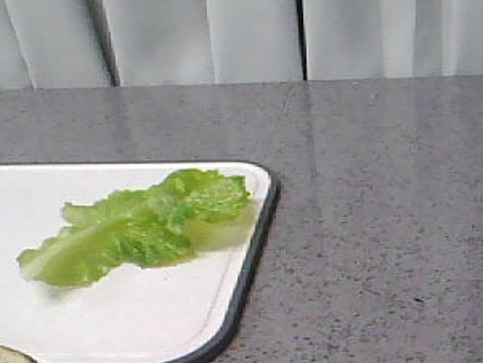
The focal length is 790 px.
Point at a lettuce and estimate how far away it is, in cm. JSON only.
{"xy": [135, 225], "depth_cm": 52.2}
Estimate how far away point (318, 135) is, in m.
0.670
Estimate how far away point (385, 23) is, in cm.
74.8
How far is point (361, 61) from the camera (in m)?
0.769
